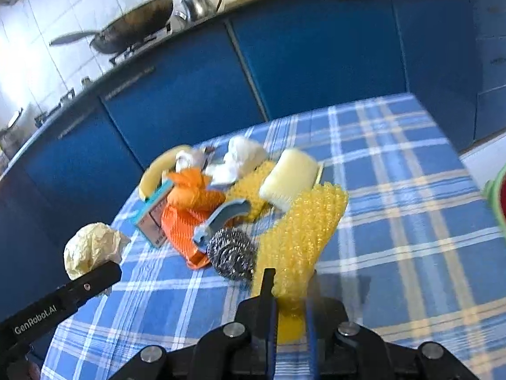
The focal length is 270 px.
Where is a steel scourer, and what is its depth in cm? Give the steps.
Position in the image: (231, 255)
Edges: (228, 278), (233, 228)
Span in pixels = sqrt((233 - 228)^2 + (278 - 228)^2) = 50 px
True span ≈ 4.5 cm
Depth = focal length * true span / span in pixels = 270 * 4.5 / 50 = 24.3 cm
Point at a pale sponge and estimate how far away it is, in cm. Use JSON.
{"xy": [290, 178], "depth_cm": 28.1}
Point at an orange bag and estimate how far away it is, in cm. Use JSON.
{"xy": [191, 206], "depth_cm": 26.7}
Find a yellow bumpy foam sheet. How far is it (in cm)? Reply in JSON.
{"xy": [306, 233], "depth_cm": 13.1}
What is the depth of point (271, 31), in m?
0.57
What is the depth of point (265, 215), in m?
0.30
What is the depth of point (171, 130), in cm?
65.4
